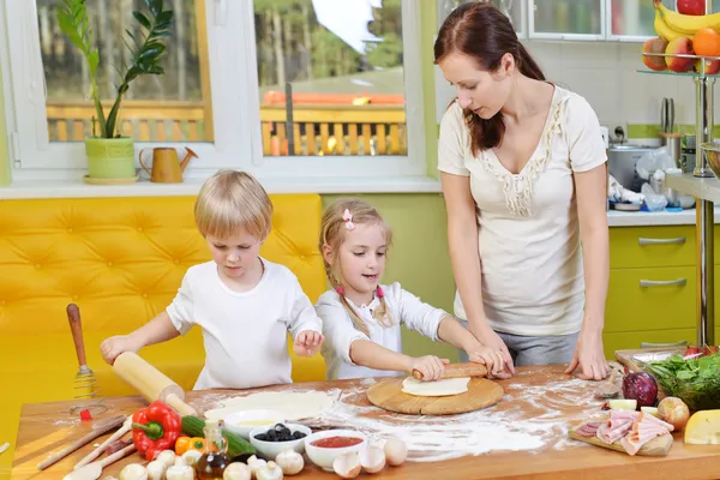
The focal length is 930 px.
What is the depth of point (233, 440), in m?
1.57
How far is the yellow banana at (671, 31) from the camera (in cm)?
243.2
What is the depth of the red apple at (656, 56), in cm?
237.9
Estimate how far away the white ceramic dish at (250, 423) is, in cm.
168.8
